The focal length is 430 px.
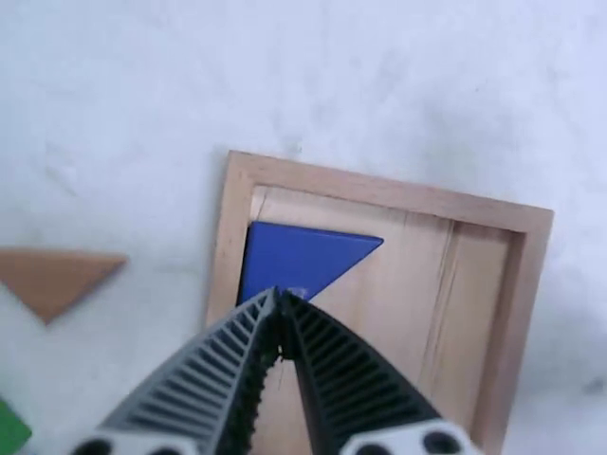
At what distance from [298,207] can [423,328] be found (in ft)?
0.214

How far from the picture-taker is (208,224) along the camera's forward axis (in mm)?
151

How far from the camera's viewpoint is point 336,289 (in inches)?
6.13

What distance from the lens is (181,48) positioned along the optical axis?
0.468 ft

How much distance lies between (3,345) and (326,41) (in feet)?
0.507

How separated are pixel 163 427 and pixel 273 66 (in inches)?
4.50

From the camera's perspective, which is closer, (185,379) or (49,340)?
(185,379)

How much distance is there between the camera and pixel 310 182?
0.488ft

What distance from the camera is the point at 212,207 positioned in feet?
0.492

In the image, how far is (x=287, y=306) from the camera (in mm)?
117

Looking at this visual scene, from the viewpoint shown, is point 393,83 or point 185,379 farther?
point 393,83

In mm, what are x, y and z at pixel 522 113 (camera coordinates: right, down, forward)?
(78, -42, 154)

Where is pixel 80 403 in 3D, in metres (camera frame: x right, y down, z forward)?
(-0.081, 0.063, 0.155)

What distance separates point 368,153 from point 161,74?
7.5cm

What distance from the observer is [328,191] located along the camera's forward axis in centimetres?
15.0

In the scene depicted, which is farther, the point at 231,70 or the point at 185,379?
the point at 231,70

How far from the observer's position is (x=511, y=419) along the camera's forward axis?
169 millimetres

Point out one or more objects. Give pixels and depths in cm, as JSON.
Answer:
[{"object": "tray", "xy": [379, 190], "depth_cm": 15.1}, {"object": "blue triangle", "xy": [300, 257], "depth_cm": 15.1}, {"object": "tan triangle", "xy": [51, 277], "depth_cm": 14.3}]
